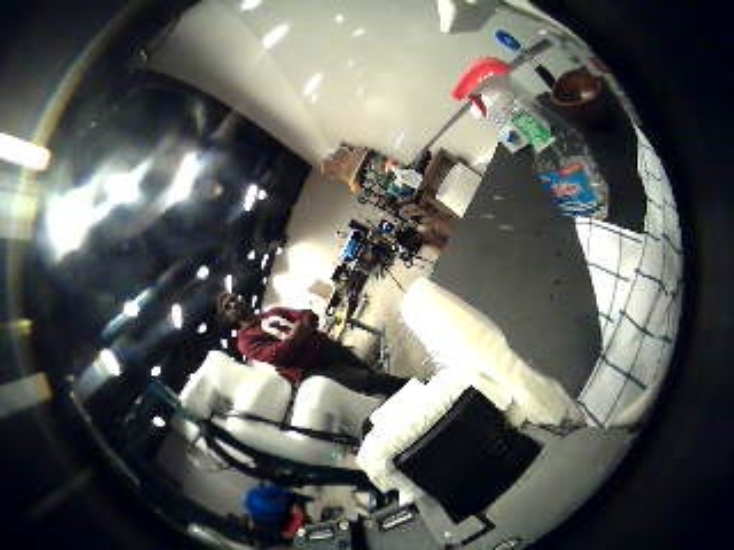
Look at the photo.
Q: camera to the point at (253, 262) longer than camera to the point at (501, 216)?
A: yes
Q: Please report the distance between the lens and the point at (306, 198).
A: about 18.0 feet
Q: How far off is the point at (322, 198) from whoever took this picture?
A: about 17.8 feet
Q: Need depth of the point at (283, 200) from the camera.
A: about 16.2 feet
